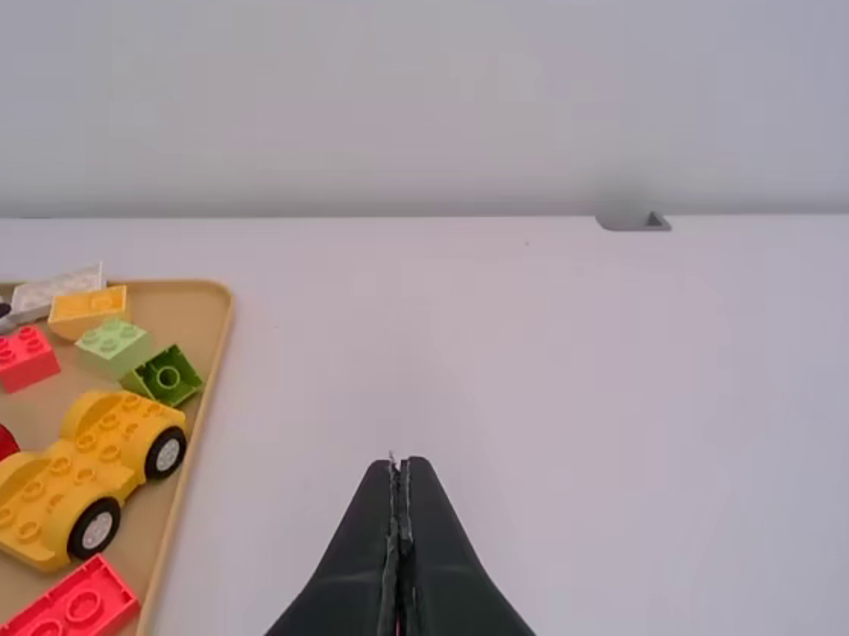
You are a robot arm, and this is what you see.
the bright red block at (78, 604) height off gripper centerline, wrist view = 0.160 m down
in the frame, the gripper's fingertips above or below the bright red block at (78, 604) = above
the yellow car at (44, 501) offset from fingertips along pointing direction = 0.131 m
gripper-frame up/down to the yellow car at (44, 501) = 0.143 m down
